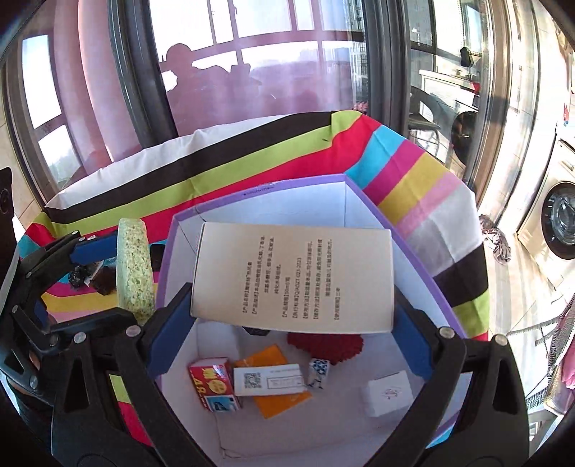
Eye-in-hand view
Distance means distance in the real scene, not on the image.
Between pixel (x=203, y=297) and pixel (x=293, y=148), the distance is 352 mm.
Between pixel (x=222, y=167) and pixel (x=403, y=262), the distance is 347 mm.
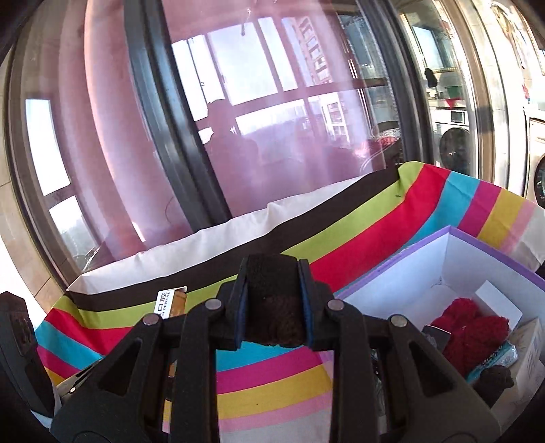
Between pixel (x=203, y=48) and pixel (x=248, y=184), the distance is 309 mm.
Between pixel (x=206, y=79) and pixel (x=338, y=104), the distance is 301 mm.
